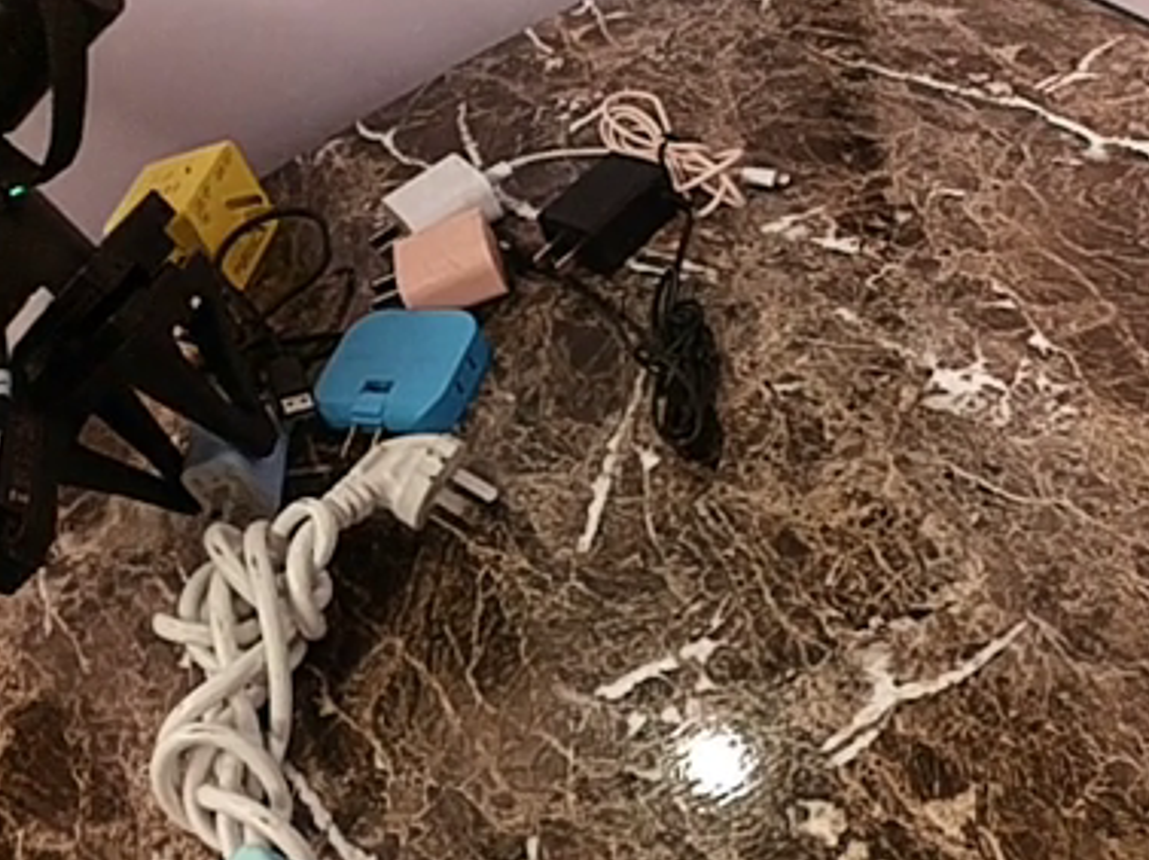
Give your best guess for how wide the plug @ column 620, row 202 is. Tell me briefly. Just about 55 mm.
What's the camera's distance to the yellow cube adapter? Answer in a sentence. It's roughly 471 mm from the lens.
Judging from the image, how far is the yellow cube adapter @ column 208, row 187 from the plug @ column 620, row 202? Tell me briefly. Best guess: 216 mm.
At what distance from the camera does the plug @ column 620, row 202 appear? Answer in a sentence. The plug @ column 620, row 202 sits about 418 mm away.
